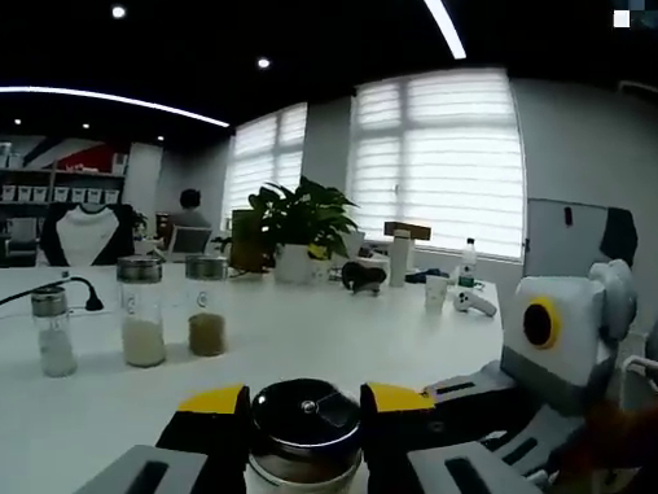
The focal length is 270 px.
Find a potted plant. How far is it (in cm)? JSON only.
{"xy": [301, 217], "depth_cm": 88.4}
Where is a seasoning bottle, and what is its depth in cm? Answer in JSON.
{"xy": [139, 271], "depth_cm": 24.6}
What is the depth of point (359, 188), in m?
2.599
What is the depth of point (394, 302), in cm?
73.9
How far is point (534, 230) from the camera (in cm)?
135.8
